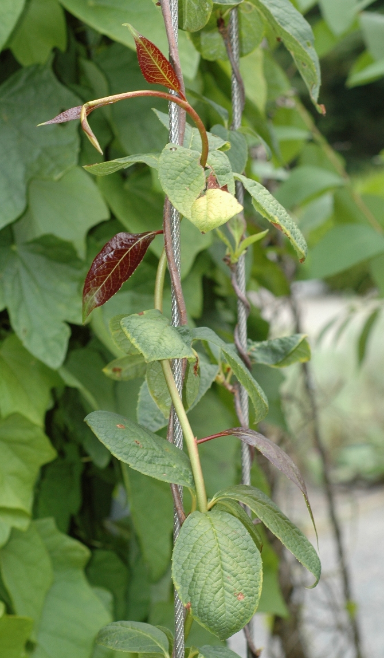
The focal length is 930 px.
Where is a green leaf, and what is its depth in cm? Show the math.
Location: (216, 571)
Opposite edges: (204, 513), (230, 634)
Apparent span = sqrt((230 - 204)^2 + (634 - 513)^2) = 124 px
Physical span ≈ 6.7 cm
Distance = focal length * physical span / apparent span = 930 * 6.7 / 124 = 50.2 cm
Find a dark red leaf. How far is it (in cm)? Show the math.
Location: (270, 456)
Opposite edges: (233, 427), (316, 531)
Apparent span = sqrt((316 - 233)^2 + (531 - 427)^2) = 133 px
Physical span ≈ 8.0 cm
Distance = focal length * physical span / apparent span = 930 * 8.0 / 133 = 55.9 cm
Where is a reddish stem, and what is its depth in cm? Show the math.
Location: (157, 95)
Opposite edges: (85, 103), (203, 124)
Apparent span = sqrt((203 - 85)^2 + (124 - 103)^2) = 120 px
Physical span ≈ 6.9 cm
Distance = focal length * physical span / apparent span = 930 * 6.9 / 120 = 53.5 cm
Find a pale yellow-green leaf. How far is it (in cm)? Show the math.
Location: (213, 209)
Opposite edges: (191, 221), (235, 199)
Apparent span = sqrt((235 - 191)^2 + (221 - 199)^2) = 49 px
Physical span ≈ 2.8 cm
Distance = focal length * physical span / apparent span = 930 * 2.8 / 49 = 53.1 cm
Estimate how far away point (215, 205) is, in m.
0.52
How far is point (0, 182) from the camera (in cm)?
80.8
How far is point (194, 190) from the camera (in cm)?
52.9
